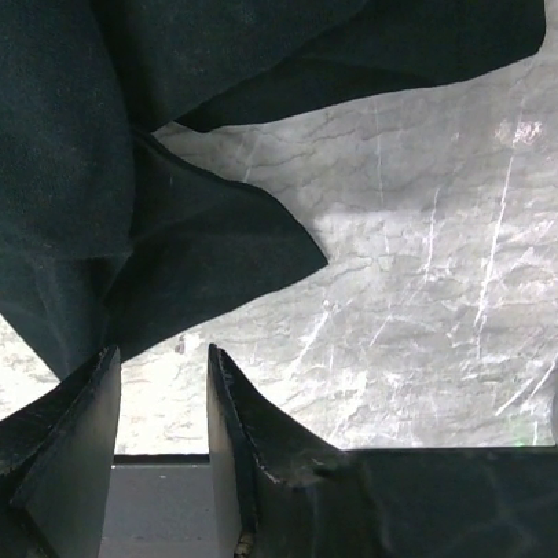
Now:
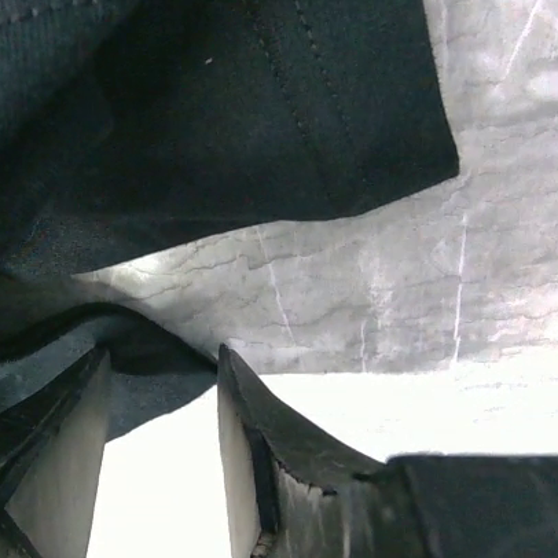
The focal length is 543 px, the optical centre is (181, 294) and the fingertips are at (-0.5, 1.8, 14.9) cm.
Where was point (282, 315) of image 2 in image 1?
[379, 181]
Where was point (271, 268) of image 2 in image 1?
[379, 139]
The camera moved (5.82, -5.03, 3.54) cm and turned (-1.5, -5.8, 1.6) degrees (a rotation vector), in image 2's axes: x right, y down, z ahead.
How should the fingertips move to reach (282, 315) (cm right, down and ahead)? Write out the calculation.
Same point in image 1: (379, 181)
Lens distortion: small
With the camera's turn undone = (379, 181) rotated by (1.5, 5.8, -1.6) degrees = (442, 154)
Parallax in y = 154 − 315 = -161 px
Pixels from centre = 154 − 294 = -140 px
Depth = (focal length × move down − pixels from centre × move ahead) ÷ parallax = (543 × (-5.03) − (-140) × 3.54) ÷ (-161) = (-2731.29 − (-495.6)) ÷ (-161) = -2235.69 ÷ (-161) = 13.9 cm
Right of the camera = (x − centre x) × depth ÷ focal length = (282 − 181) × 13.9 ÷ 543 = 2.6 cm
Down from the camera = (y − centre y) × depth ÷ focal length = (315 − 294) × 13.9 ÷ 543 = 0.5 cm
Offset = (right, down, depth) − fingertips = (2.6, 0.5, 13.9) − (-0.5, 1.8, 14.9) = (3.1, -1.3, -1.0) cm
Would closing now pinch that exact spot? maybe
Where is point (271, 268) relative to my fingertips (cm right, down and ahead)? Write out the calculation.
Same point in image 1: (379, 139)
Lens distortion: small
With the camera's turn undone = (379, 139) rotated by (1.5, 5.8, -1.6) degrees = (441, 110)
Parallax in x = 441 − 271 = 170 px
Pixels from centre = 441 − 181 = 260 px
Depth = (focal length × move right − pixels from centre × move ahead) ÷ parallax = (543 × 5.82 − 260 × 3.54) ÷ 170 = (3160.26 − 920.4) ÷ 170 = 2239.86 ÷ 170 = 13.2 cm
Right of the camera = (x − centre x) × depth ÷ focal length = (271 − 181) × 13.2 ÷ 543 = 2.2 cm
Down from the camera = (y − centre y) × depth ÷ focal length = (268 − 294) × 13.2 ÷ 543 = -0.6 cm
Offset = (right, down, depth) − fingertips = (2.2, -0.6, 13.2) − (-0.5, 1.8, 14.9) = (2.7, -2.4, -1.7) cm
Would closing now pinch that exact spot? no
